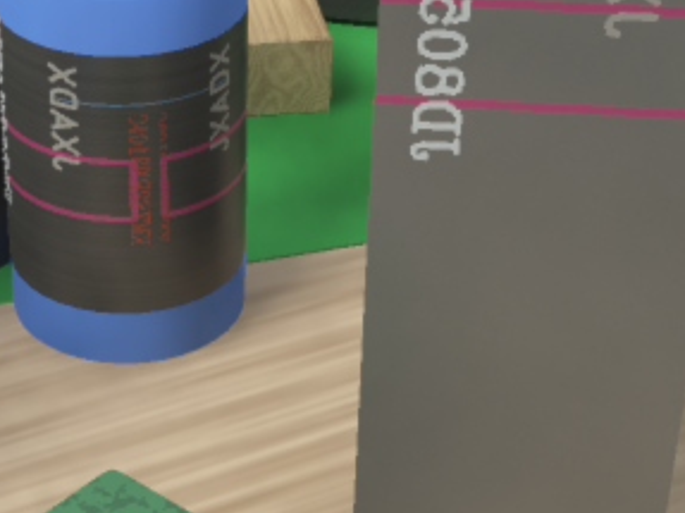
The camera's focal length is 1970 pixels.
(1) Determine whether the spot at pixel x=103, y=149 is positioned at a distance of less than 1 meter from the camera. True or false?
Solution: true
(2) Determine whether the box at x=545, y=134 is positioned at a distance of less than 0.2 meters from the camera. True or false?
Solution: false
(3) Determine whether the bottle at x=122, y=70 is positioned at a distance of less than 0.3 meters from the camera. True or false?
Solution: false
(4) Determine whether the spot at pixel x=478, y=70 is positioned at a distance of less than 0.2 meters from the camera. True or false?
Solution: false
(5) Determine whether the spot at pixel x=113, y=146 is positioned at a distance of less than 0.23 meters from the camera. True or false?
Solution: false
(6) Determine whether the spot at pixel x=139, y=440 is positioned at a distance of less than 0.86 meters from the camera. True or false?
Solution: true
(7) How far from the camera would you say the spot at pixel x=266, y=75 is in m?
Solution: approx. 0.579 meters
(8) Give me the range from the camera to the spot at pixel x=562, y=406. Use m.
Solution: approx. 0.396 meters
